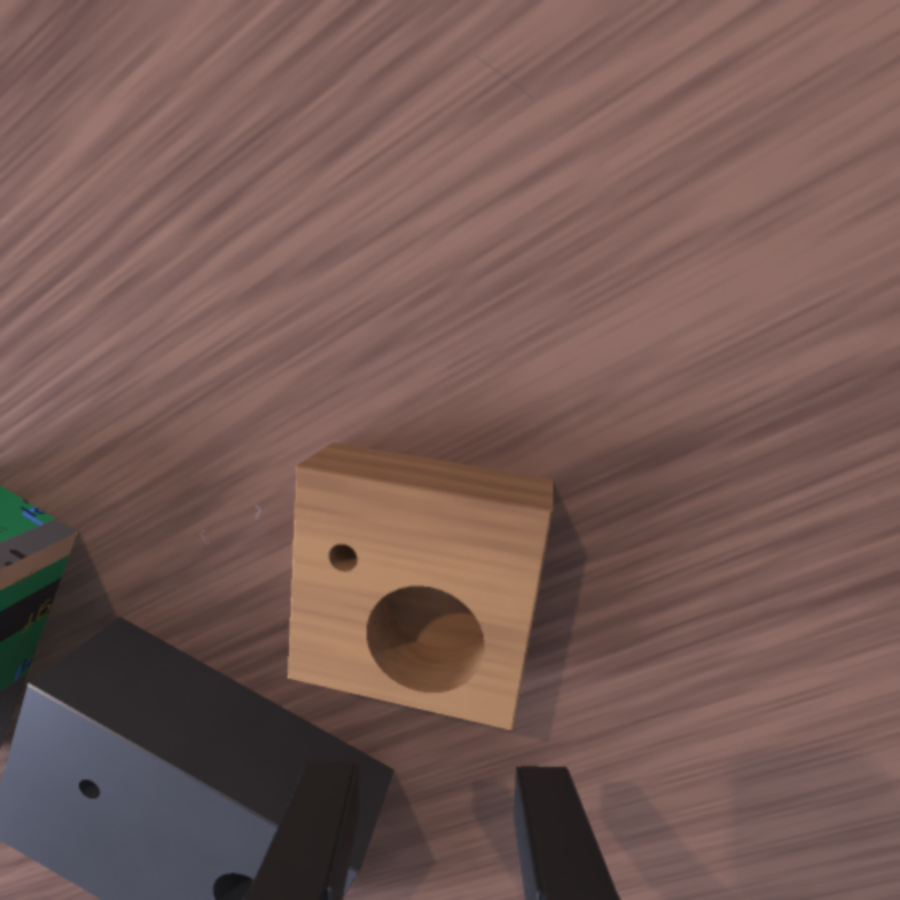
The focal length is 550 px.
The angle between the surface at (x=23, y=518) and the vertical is 0 deg.
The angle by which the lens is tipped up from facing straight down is 18 deg.
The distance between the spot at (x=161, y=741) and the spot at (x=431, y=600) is 9 centimetres.
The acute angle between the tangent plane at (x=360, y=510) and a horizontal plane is 0 deg.
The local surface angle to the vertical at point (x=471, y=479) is 0 deg.
